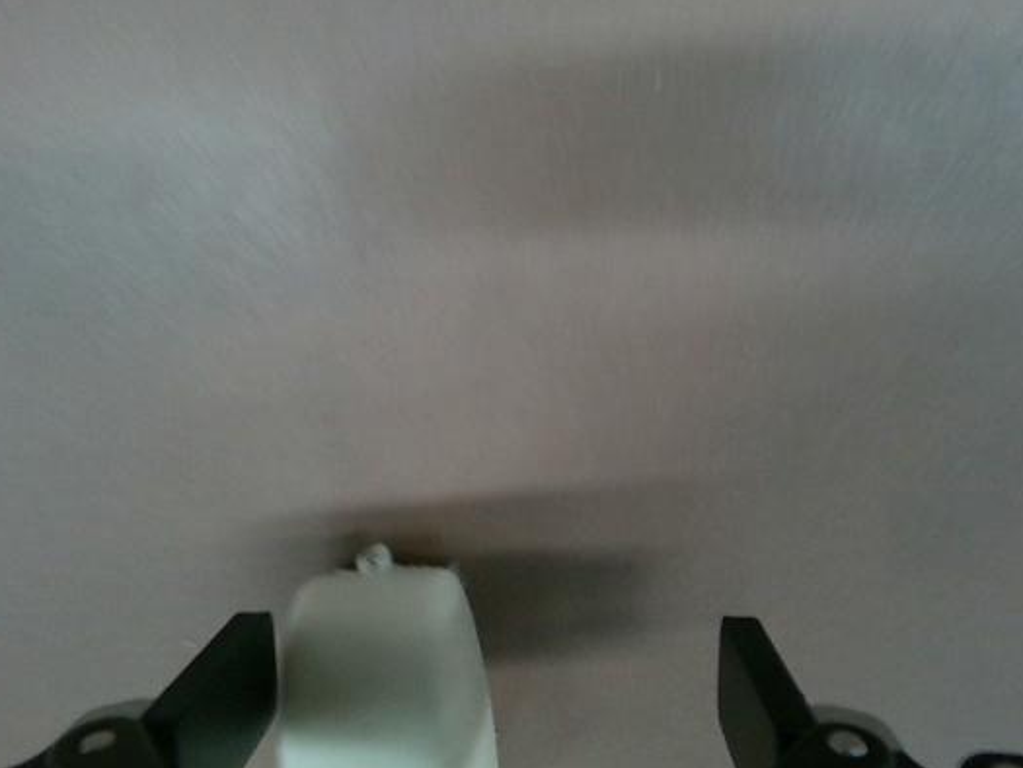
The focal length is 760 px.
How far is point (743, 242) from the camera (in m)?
0.149
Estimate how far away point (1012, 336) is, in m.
0.155
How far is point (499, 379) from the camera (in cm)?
15.6
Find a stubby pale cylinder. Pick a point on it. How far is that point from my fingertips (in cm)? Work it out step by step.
Where the fingertips would meet: at (496, 660), depth ≈ 16.4 cm
Stubby pale cylinder: at (388, 751), depth ≈ 13.5 cm
Ahead = object depth - fingertip depth = 13.5 - 16.4 = -2.9 cm
Right of the fingertips ≈ -1.8 cm
Down from the fingertips ≈ 0.6 cm
Straight-line distance = √(ahead² + right² + down²) = √((-2.9)² + (-1.8)² + 0.6²) = 3.5 cm
